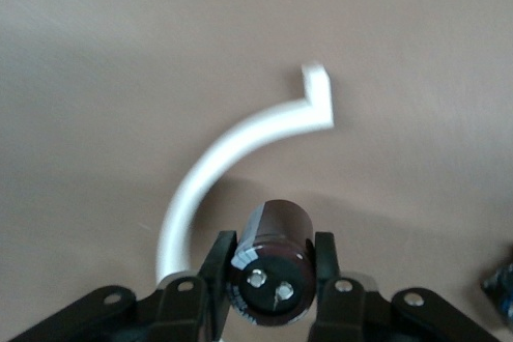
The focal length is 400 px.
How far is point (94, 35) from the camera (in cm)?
20.0
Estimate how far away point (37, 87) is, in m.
0.200
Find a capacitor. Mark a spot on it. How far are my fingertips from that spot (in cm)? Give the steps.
Where the fingertips would meet: at (274, 270), depth: about 16.4 cm
Capacitor: at (272, 264), depth: about 13.1 cm
Forward = object depth - fingertip depth = 13.1 - 16.4 = -3.3 cm
Right of the fingertips: about 0.1 cm
Down from the fingertips: about -1.4 cm
Distance = sqrt(forward^2 + right^2 + down^2) = sqrt((-3.3)^2 + 0.1^2 + (-1.4)^2) = 3.6 cm
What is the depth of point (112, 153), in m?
0.205
